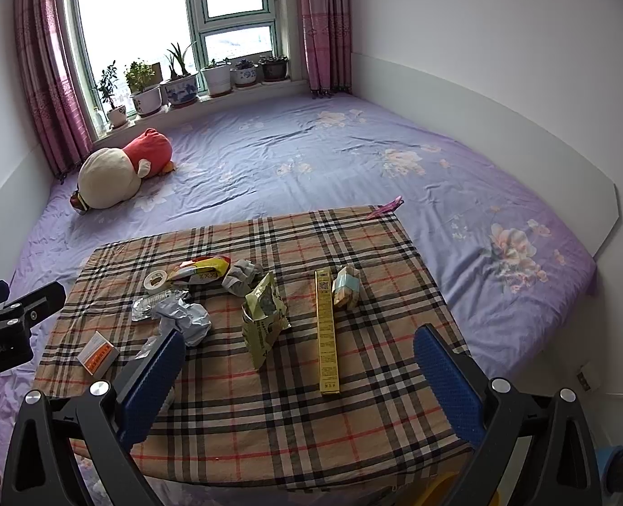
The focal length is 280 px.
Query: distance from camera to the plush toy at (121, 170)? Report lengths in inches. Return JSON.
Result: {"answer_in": 36.8}
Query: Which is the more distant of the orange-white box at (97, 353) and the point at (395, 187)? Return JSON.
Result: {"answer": "point at (395, 187)"}
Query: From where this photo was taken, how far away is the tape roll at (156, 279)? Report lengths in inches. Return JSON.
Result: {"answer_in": 13.9}
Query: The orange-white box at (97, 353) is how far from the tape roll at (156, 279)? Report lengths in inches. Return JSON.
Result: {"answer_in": 5.5}
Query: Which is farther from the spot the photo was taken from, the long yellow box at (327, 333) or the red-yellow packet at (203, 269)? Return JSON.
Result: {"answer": "red-yellow packet"}
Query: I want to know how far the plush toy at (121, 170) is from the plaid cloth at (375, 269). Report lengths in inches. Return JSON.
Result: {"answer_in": 43.8}
